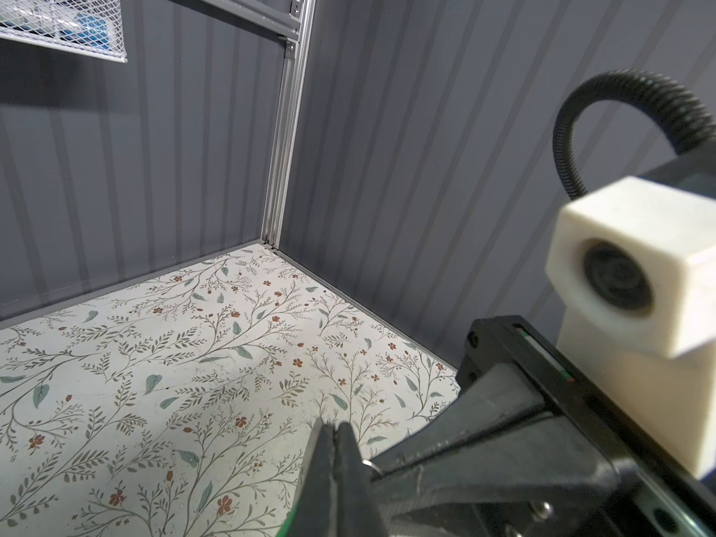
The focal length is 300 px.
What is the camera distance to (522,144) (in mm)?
507

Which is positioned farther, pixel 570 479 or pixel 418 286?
pixel 418 286

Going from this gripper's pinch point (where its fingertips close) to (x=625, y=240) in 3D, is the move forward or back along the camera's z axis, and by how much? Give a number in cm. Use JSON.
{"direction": "back", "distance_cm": 2.0}

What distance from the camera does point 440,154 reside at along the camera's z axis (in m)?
0.570

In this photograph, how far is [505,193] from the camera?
537 millimetres

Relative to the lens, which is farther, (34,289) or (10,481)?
(34,289)

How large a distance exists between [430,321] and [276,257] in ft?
1.285

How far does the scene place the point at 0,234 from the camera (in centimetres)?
37.2

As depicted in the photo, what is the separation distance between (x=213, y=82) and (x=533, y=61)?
1.734 feet

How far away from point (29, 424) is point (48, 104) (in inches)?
14.55

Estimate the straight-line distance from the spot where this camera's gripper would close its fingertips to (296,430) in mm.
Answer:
357

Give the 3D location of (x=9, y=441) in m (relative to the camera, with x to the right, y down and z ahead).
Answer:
(-0.375, 0.174, 0.292)

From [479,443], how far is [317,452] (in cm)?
6.0

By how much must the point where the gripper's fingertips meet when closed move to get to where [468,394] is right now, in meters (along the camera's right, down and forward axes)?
(0.051, -0.005, 0.027)

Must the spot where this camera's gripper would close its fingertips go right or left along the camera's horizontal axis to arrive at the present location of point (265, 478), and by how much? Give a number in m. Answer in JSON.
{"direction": "left", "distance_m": 0.102}

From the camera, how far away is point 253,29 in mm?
555

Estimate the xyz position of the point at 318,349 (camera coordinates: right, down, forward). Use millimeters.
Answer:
(-73, 136, 538)

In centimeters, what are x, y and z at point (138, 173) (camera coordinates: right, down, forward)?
(-37.9, -15.3, 49.0)

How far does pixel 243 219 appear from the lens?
0.748 meters

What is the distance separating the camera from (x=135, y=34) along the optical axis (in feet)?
1.334

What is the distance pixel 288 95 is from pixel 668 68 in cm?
62.0

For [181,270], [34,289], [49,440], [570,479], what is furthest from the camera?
[181,270]

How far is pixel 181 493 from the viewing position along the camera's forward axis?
308 millimetres

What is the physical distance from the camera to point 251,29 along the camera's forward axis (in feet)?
1.809

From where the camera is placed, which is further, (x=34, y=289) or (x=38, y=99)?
(x=34, y=289)

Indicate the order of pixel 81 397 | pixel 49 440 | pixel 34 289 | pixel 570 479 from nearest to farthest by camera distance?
1. pixel 570 479
2. pixel 49 440
3. pixel 81 397
4. pixel 34 289

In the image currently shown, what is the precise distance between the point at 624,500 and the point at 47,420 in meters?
0.503
